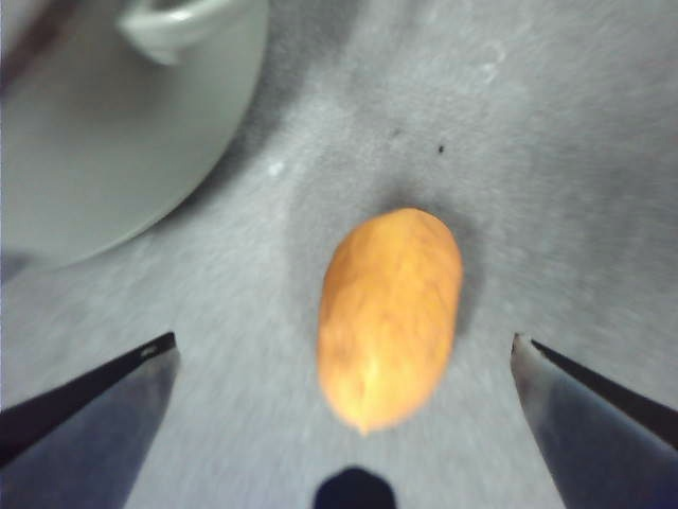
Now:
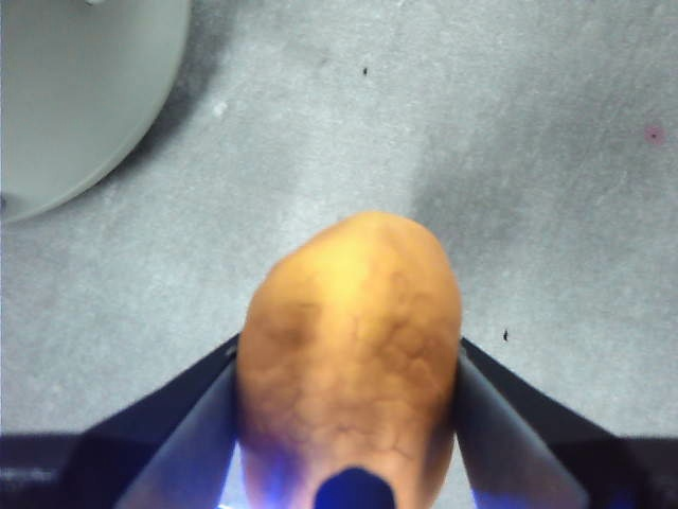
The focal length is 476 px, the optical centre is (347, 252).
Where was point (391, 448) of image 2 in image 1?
moved
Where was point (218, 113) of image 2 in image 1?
[273, 174]
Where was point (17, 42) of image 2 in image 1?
[67, 105]
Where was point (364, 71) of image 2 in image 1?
[440, 149]
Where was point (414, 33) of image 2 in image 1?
[501, 115]
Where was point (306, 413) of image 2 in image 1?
moved
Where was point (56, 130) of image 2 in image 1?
[98, 193]
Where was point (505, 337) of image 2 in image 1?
hidden
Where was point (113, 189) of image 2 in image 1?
[147, 241]
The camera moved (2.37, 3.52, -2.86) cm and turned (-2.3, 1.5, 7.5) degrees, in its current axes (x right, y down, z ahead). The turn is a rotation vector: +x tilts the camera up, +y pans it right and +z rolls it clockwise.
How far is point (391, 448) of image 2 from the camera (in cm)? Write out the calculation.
Same point in image 1: it moved, so can't triangulate
Depth by eye ≈ 8.8 cm
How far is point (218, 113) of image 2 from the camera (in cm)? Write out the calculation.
Same point in image 1: (273, 174)
Lens distortion: small
Without the rotation = (273, 174) rotated by (2.3, -1.5, -7.5) degrees = (249, 165)
Disparity in y = 165 - 113 = 52 px
Pixels from centre = 165 - 252 = -87 px
Depth = (focal length × move down - pixels from centre × move ahead) / disparity = (476 × 3.52 - (-87) × (-2.86)) / 52 = (1675.52 - 248.82) / 52 = 1426.7 / 52 = 27.4 cm
